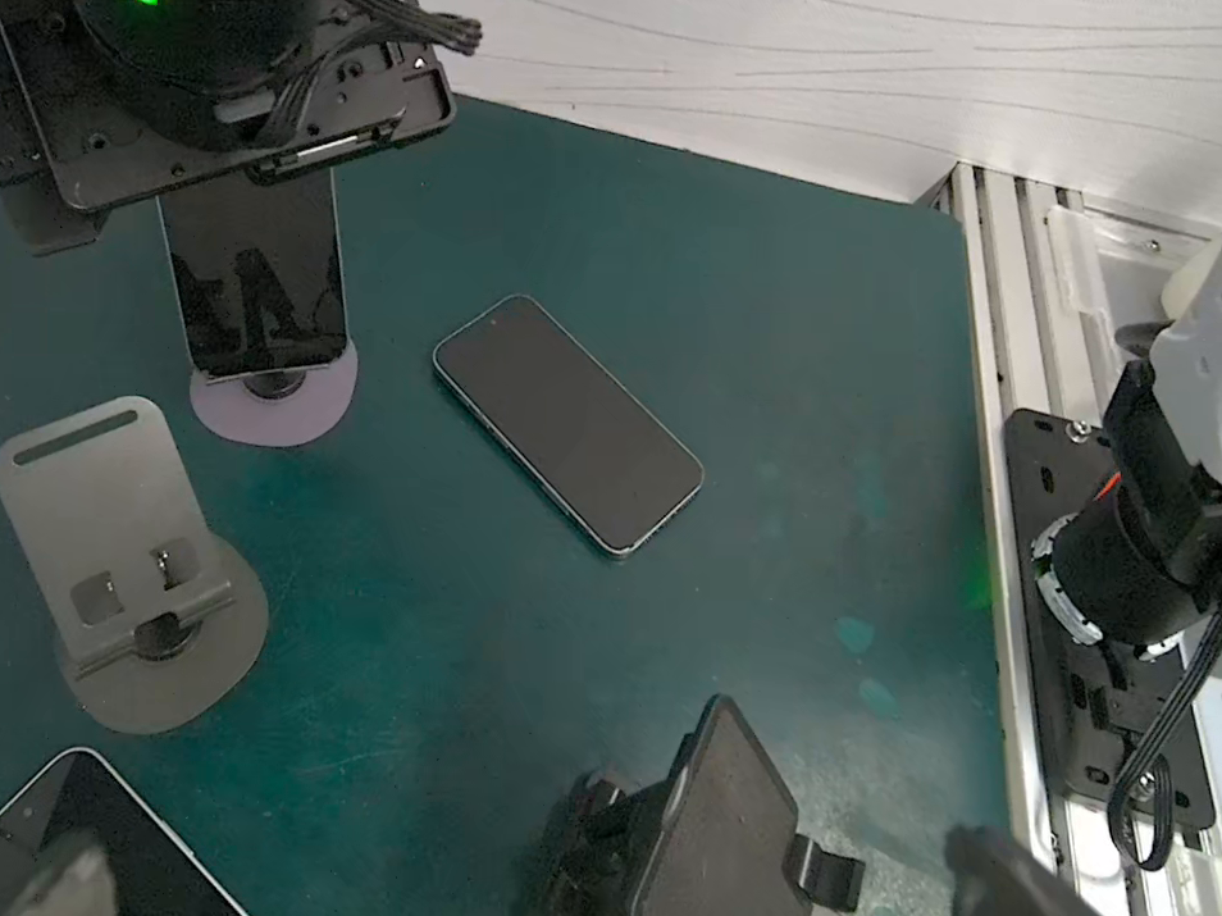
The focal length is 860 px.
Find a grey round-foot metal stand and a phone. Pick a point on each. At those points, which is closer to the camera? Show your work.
Grey round-foot metal stand: at (138, 695), depth ~ 35.6 cm
Phone: at (523, 374), depth ~ 46.5 cm
Depths: 35.6 < 46.5
Closer to the camera: grey round-foot metal stand
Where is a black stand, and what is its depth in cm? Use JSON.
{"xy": [685, 902], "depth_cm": 24.0}
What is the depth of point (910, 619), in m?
0.41
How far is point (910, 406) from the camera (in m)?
0.49
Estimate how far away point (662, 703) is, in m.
0.38
